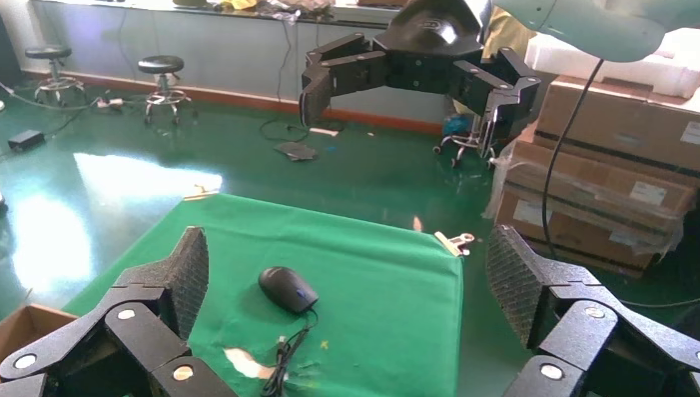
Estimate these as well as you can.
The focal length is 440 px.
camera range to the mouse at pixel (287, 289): 68.1 cm.
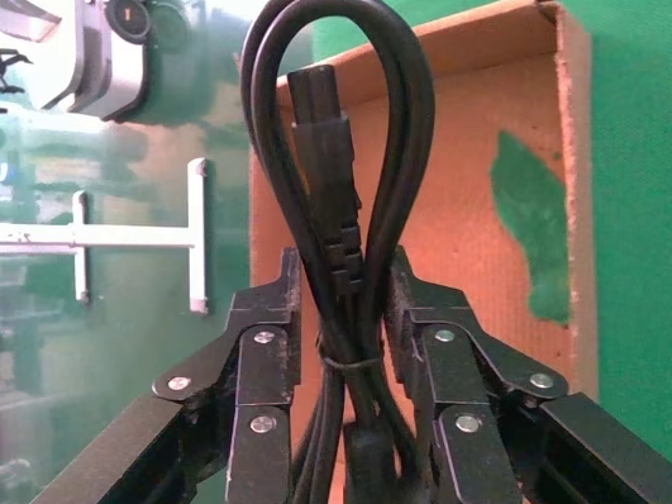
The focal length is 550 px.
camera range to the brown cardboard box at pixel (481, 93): 33.9 cm.
